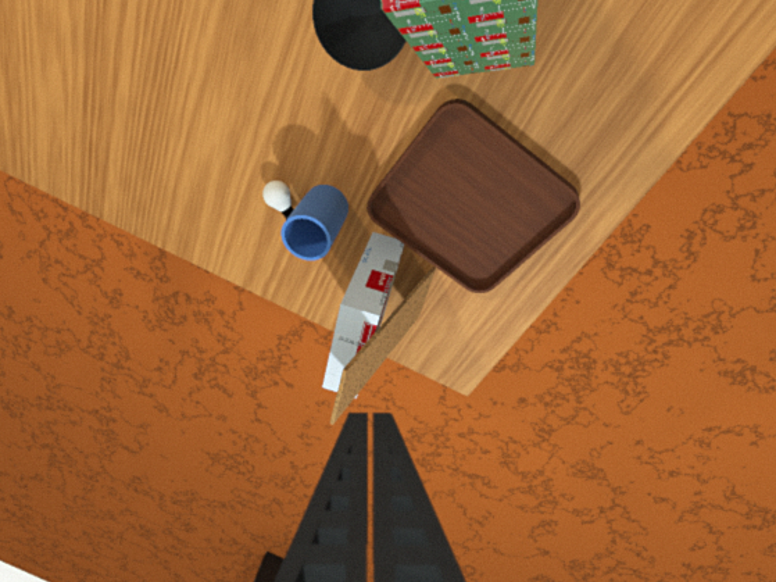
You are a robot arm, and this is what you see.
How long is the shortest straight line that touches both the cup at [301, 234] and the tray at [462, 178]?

2.8 cm

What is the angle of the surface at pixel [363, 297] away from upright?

0 deg

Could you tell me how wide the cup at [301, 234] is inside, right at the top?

5.2 cm

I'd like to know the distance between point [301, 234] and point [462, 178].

20.6 cm

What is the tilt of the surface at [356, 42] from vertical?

49 deg

